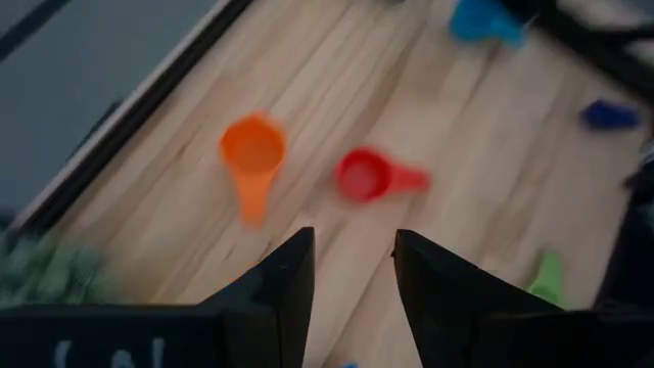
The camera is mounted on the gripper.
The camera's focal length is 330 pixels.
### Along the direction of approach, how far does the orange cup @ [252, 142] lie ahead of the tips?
Approx. 35.9 cm.

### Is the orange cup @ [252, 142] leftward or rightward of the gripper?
Left.

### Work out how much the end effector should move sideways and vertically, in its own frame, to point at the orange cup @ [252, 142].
11.8 cm left and 4.4 cm down.

